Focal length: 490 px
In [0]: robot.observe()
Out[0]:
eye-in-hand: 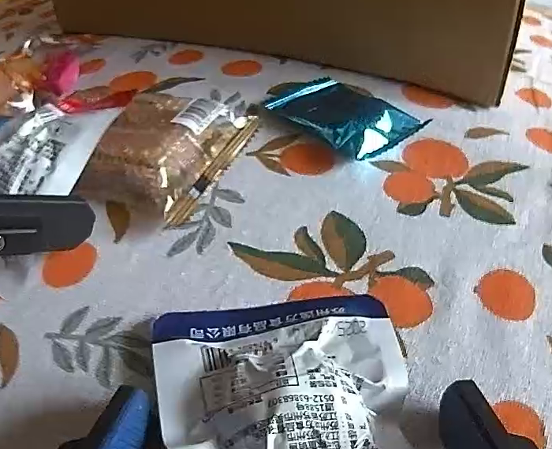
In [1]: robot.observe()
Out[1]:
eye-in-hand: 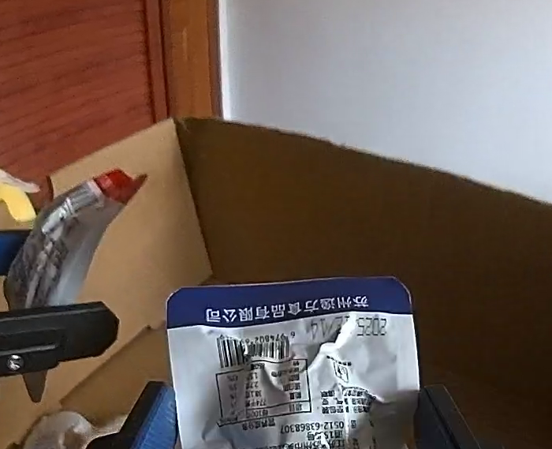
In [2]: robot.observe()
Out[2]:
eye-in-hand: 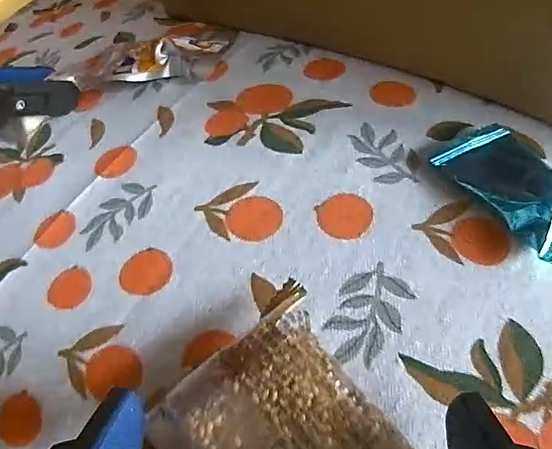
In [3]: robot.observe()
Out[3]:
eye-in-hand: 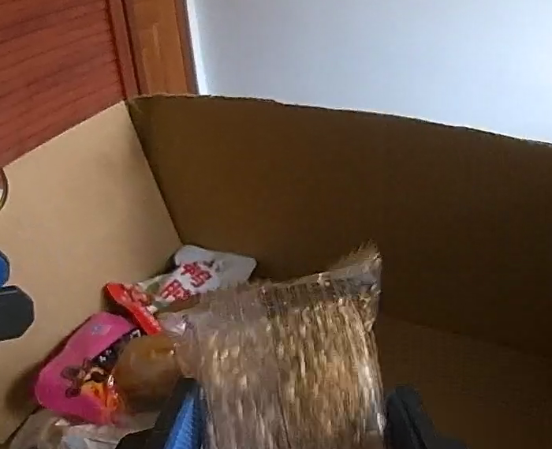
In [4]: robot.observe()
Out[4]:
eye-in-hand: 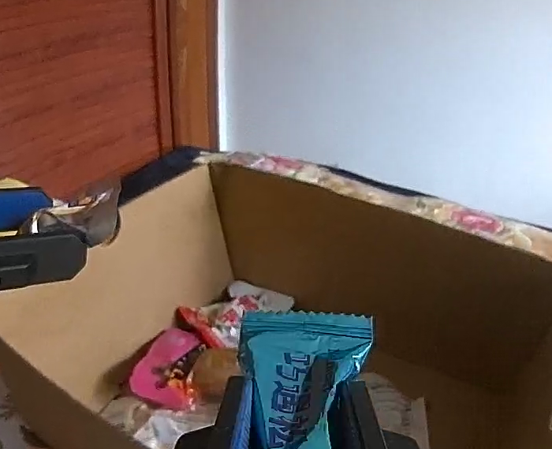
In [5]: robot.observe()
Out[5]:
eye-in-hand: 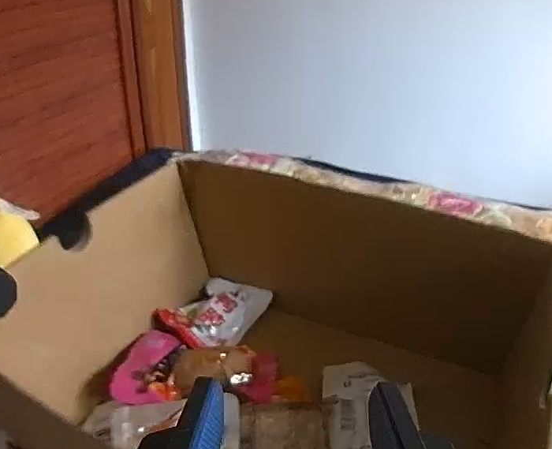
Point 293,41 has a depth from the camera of 1.976 meters.
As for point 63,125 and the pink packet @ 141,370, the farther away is point 63,125.
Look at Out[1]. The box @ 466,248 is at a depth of 0.240 meters.
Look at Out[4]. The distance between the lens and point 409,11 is 1.735 meters.
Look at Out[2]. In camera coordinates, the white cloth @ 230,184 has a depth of 0.190 meters.
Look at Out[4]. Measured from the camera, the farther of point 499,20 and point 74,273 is point 499,20.
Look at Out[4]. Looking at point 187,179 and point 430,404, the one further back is point 187,179.
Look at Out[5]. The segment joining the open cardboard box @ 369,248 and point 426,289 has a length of 0.051 meters.
